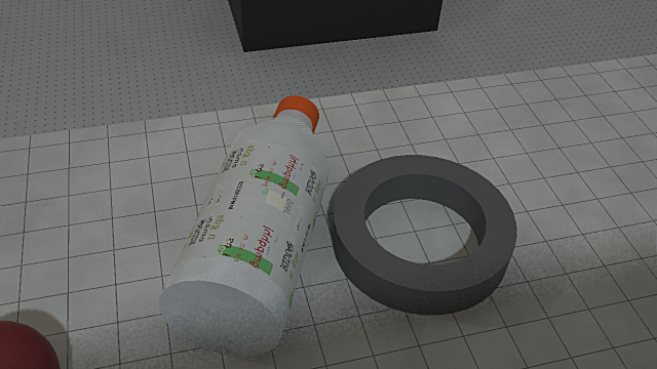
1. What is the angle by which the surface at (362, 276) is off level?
90 degrees.
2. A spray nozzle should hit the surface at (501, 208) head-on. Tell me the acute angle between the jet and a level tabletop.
90 degrees.
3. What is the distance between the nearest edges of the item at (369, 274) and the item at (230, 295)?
9 mm.
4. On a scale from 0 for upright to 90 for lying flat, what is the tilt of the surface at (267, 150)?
89 degrees.
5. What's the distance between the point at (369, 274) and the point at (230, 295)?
93 mm.
